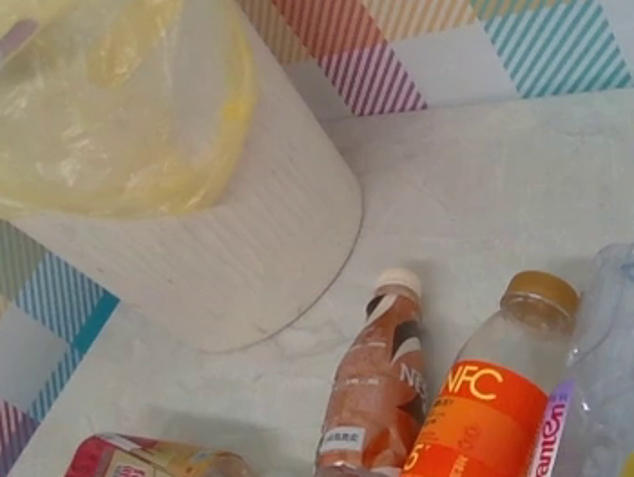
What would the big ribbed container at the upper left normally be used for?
It is normally used for holding rubbish.
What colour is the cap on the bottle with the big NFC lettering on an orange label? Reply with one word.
Orange
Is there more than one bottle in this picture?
Yes, there are several bottles.
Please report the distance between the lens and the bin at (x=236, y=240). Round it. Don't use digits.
fifty-one centimetres
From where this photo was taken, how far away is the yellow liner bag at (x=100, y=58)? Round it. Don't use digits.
thirty-eight centimetres
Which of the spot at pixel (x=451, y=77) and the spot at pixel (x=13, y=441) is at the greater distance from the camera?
the spot at pixel (x=13, y=441)
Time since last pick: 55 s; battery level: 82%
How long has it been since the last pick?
It has been 55 seconds since the last pick.
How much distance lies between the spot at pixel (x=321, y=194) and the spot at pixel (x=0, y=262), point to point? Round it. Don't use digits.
thirty-eight centimetres
